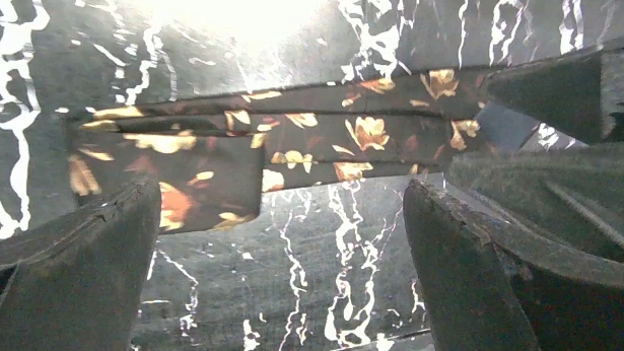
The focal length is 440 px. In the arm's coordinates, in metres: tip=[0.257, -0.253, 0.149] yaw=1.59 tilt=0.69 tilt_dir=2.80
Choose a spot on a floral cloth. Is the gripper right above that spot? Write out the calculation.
Floral cloth: pixel (227, 147)
Spot straight below the gripper: (222, 113)
Offset right in the image ≈ -0.004 m
Offset up in the image ≈ -0.010 m
Image right, in the arm's axes = (cos(yaw), sin(yaw)) = (cos(1.59), sin(1.59)) = (-0.019, 1.000)
Image up, in the arm's axes = (-sin(yaw), cos(yaw)) = (-1.000, -0.019)
Move = offset right × image right + offset up × image up = -0.004 × (-0.019, 1.000) + (-0.010) × (-1.000, -0.019) = (0.010, -0.004) m
Target = tip + move = (0.257, -0.253) + (0.010, -0.004) = (0.267, -0.257) m
Length of the move = √(0.010² + (-0.004)²) = 0.011 m
Lined up (within 0.02 m)? 0.011 < 0.02, so yes
